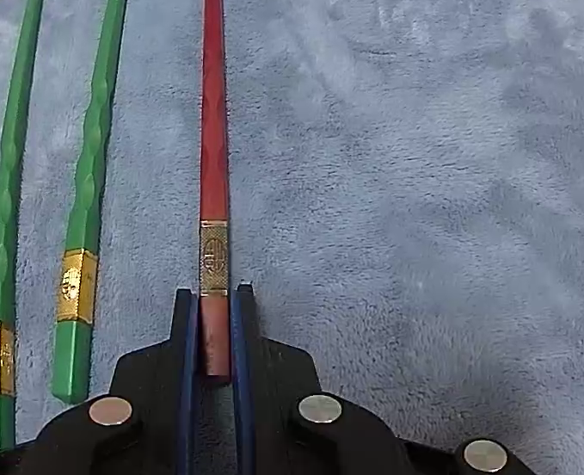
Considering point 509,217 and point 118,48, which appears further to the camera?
point 118,48

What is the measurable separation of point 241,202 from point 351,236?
3.1 cm

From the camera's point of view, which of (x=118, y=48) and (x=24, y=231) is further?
(x=118, y=48)

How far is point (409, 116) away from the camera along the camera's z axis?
150mm

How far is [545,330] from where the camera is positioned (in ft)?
0.397

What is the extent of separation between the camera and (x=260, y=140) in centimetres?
15.0

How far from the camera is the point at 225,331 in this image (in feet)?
0.411

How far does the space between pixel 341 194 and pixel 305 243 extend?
17 millimetres

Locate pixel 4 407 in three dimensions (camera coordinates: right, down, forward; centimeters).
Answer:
(-7.1, 4.6, 11.7)

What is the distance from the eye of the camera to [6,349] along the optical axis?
0.124 metres

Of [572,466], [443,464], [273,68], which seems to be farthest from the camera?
[273,68]

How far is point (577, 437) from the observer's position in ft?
0.357

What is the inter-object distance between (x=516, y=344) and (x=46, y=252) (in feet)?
0.414

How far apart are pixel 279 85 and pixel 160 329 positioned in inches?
3.17

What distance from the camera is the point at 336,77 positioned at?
15.7 centimetres

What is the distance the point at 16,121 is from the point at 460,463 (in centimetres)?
15.9

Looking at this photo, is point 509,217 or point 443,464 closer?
point 443,464

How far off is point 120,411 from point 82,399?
0.053 metres

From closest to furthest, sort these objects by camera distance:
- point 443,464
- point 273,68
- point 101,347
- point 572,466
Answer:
point 443,464 < point 572,466 < point 101,347 < point 273,68

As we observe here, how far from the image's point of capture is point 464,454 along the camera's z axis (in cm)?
7.2

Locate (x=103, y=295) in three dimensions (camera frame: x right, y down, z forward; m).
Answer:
(-0.049, 0.016, 0.133)

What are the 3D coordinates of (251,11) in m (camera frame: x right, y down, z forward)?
(-0.013, -0.078, 0.173)

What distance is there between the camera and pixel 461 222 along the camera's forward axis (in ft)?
0.441
